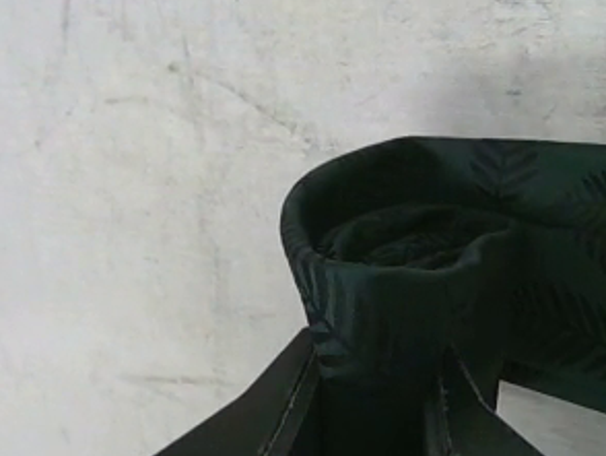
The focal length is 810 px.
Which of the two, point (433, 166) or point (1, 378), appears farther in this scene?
point (1, 378)

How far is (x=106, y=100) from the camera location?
0.253m

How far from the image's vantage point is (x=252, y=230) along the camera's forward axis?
225 millimetres

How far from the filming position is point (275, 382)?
0.379 feet

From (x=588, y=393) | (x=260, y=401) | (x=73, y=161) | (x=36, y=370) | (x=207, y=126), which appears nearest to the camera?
(x=260, y=401)

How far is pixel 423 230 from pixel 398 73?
42 millimetres

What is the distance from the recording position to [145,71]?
238 millimetres

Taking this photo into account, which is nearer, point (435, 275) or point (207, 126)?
point (435, 275)

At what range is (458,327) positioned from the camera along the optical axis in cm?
12.9

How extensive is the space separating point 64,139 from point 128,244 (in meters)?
0.041

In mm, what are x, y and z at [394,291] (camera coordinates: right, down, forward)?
(14, 9, 119)

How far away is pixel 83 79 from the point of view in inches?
10.14

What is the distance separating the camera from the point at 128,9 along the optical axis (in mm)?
236

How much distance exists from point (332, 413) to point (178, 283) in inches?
5.56

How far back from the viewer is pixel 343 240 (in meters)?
0.148

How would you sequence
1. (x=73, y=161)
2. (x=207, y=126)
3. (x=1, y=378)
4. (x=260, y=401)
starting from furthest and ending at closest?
(x=1, y=378) > (x=73, y=161) > (x=207, y=126) > (x=260, y=401)

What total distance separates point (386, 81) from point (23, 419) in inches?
9.12

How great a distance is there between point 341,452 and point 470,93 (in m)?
0.085

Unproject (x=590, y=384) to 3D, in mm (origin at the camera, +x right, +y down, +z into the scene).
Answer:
(58, 31, 156)

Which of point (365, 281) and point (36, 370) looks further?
point (36, 370)

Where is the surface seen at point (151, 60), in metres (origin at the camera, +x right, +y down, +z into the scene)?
(-0.041, -0.046, 0.235)

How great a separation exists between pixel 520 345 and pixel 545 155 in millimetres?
40

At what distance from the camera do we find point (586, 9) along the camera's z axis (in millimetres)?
150
